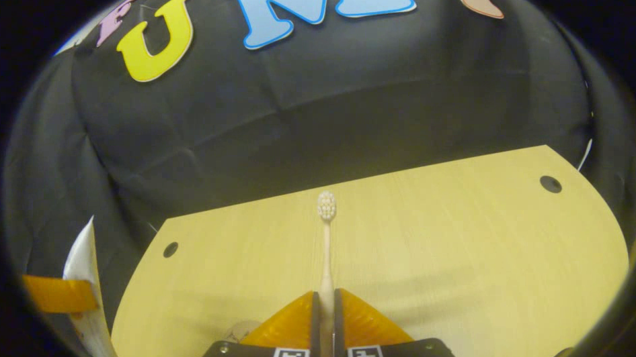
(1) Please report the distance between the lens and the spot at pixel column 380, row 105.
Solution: approximately 15.7 inches
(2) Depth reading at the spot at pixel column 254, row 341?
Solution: approximately 2.8 inches
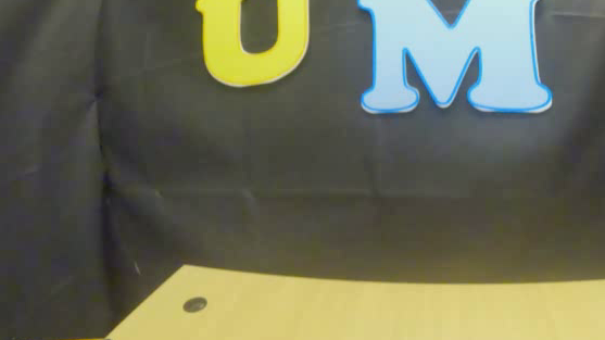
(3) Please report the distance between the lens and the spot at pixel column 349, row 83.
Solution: approximately 26.8 inches
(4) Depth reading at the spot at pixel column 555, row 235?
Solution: approximately 21.5 inches
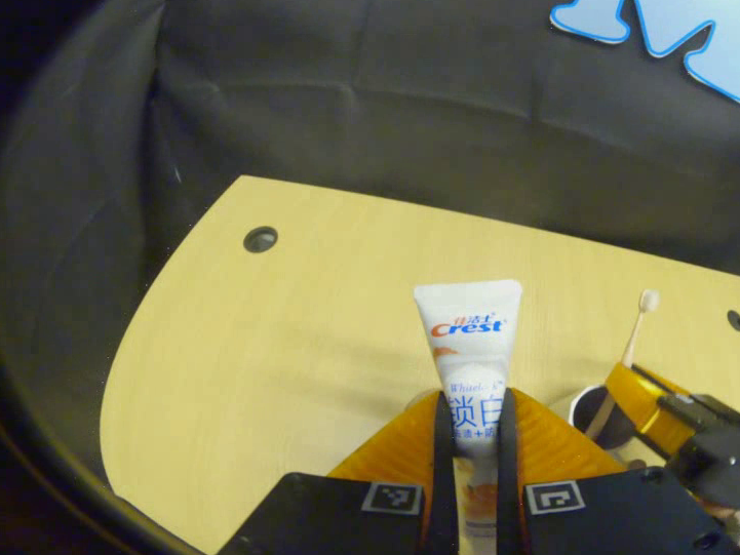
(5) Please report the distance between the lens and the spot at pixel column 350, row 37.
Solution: approximately 16.1 inches
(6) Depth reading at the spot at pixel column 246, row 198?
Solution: approximately 24.6 inches
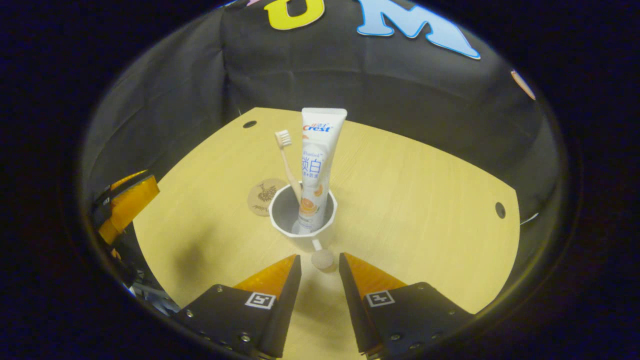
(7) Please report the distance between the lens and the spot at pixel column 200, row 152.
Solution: approximately 18.9 inches
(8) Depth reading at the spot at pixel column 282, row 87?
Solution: approximately 22.2 inches
